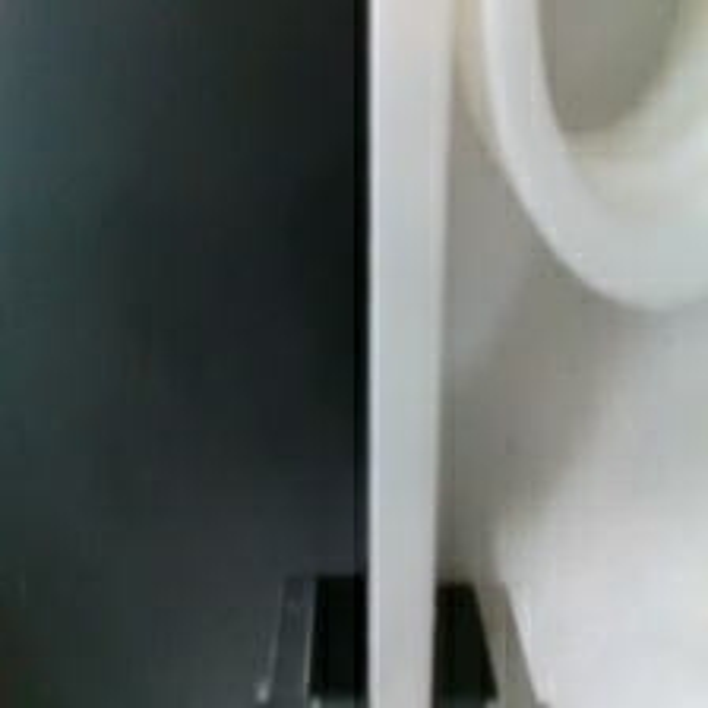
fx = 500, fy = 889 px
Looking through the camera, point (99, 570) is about 11.4 centimeters away.
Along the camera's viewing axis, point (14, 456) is 11.0 centimeters out.
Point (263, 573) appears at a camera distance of 11.1 centimeters.
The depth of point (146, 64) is 9.1 centimeters.
